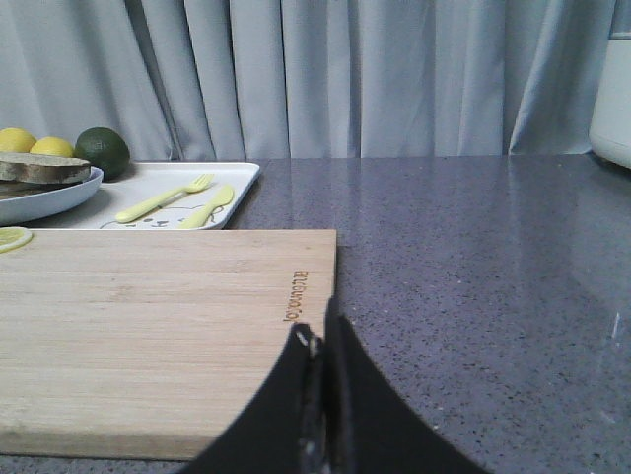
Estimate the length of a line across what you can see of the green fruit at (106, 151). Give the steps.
Actual size: about 7.3 cm
Opposite edges: (81, 133), (126, 167)
Apparent size = sqrt((126 - 81)^2 + (167 - 133)^2) = 56 px
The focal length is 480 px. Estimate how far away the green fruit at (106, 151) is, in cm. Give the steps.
Depth = focal length * actual size / apparent size = 480 * 7.3 / 56 = 62.6 cm
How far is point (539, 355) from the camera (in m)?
0.28
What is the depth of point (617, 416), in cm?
23.6
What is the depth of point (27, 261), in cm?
38.5
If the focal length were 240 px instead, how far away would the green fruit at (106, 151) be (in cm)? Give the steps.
Depth = focal length * actual size / apparent size = 240 * 7.3 / 56 = 31.3 cm
